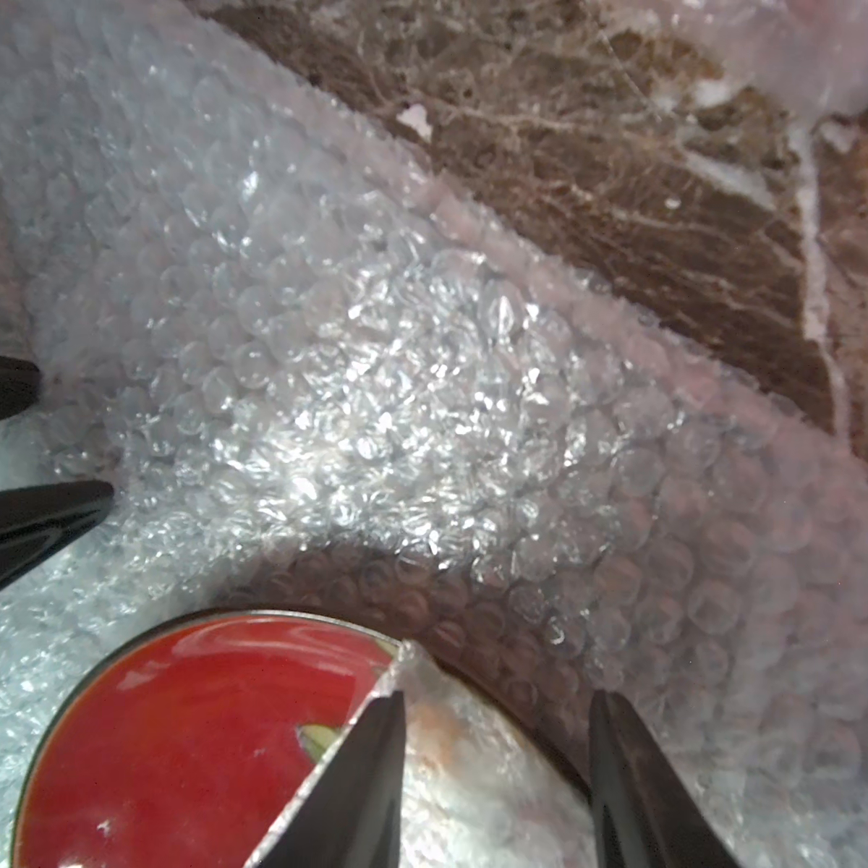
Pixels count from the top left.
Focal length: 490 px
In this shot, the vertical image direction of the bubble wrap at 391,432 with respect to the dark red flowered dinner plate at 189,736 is up.
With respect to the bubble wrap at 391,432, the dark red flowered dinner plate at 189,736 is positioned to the left in the frame.
